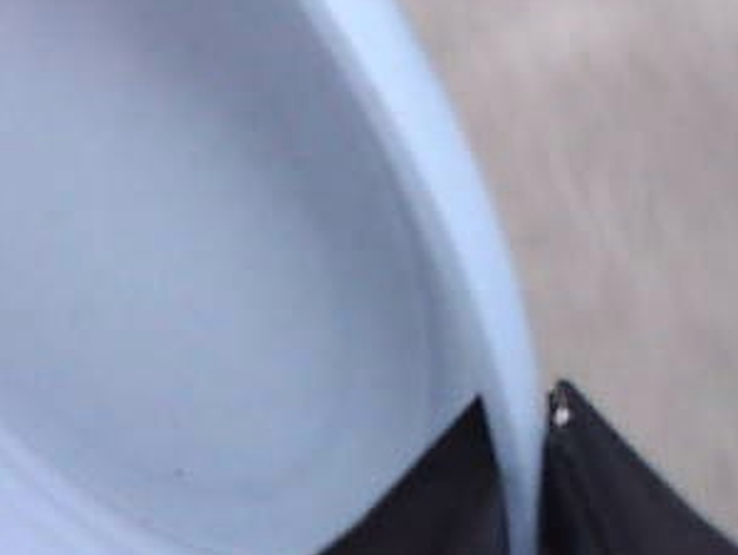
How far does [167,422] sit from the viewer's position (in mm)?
183

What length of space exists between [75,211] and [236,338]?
0.029 metres

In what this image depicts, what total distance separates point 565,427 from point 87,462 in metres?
0.109

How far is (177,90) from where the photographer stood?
5.59 inches

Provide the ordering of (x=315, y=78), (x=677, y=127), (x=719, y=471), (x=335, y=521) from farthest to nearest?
(x=677, y=127) > (x=719, y=471) > (x=335, y=521) > (x=315, y=78)

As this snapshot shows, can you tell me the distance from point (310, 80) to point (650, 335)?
401 millimetres

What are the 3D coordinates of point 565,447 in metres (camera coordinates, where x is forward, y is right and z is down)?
(0.111, 0.019, 0.017)

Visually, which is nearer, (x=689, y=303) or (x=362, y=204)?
(x=362, y=204)

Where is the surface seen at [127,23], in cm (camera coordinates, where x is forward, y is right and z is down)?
(14.1, -2.9, -3.1)

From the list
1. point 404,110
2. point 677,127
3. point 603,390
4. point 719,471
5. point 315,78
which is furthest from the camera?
point 677,127

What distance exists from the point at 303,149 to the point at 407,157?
40mm

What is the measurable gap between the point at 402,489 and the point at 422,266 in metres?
0.032

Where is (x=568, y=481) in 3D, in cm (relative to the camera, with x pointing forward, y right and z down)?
(10.4, 1.8, 1.9)

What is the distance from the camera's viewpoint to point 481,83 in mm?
709

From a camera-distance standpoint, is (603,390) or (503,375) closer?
(503,375)

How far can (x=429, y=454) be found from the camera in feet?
0.366

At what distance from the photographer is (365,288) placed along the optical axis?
0.458 feet

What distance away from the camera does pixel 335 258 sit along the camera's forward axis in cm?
14.1

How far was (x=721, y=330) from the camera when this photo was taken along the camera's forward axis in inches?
19.23

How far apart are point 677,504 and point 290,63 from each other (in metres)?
0.064

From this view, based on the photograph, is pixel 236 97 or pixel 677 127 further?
pixel 677 127

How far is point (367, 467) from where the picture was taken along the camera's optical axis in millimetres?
158

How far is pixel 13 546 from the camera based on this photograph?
8.14 inches
